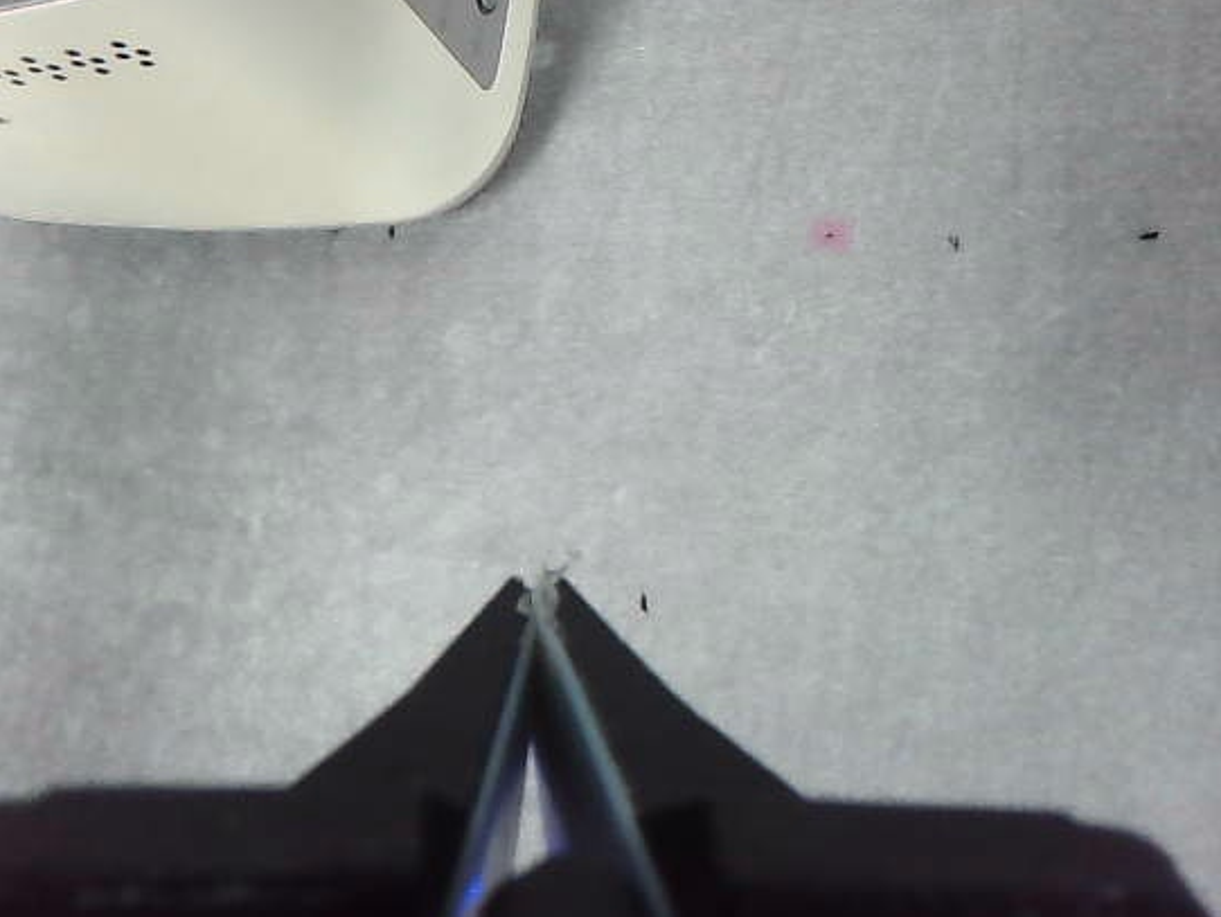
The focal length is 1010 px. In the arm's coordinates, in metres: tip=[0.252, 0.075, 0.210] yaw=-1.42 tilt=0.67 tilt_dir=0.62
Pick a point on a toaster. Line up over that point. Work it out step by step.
Toaster: at (156, 68)
Where the gripper would land: (765, 618)
Gap right in the image: about -0.119 m
Gap up in the image: about 0.126 m
Image right, in the arm's axes = (cos(yaw), sin(yaw)) = (cos(-1.42), sin(-1.42)) = (0.150, -0.989)
Image up, in the arm's axes = (-sin(yaw), cos(yaw)) = (0.989, 0.150)
Move = gap right * image right + gap up * image up = -0.119 * (0.150, -0.989) + 0.126 * (0.989, 0.150) = (0.107, 0.137) m
Goal = tip + move = (0.252, 0.075) + (0.107, 0.137) = (0.359, 0.212) m
Distance to move = sqrt(0.107^2 + 0.137^2) = 0.174 m
Already lined up (within 0.02 m)? 0.174 >= 0.02, so no
